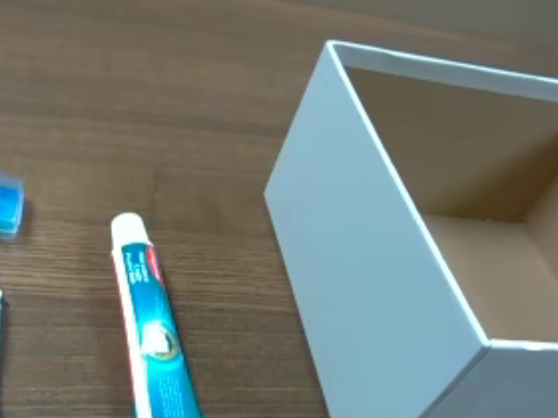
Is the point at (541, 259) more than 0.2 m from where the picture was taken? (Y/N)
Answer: Y.
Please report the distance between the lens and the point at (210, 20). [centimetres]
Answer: Roughly 54.9 cm from the viewpoint.
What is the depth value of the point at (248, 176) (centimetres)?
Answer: 40.0 cm.
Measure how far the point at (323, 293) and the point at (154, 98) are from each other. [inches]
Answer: ~8.0 in
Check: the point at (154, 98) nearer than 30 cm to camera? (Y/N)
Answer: N.
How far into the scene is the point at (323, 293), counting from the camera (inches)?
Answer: Depth: 11.9 in.
